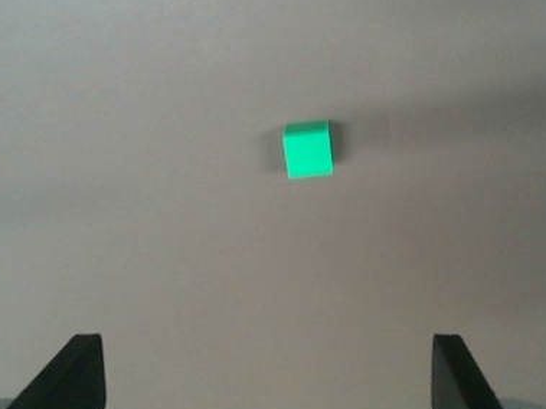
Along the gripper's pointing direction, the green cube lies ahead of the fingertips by 25.3 centimeters.
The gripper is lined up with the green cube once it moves 1.2 centimeters to the right and 5.5 centimeters up.
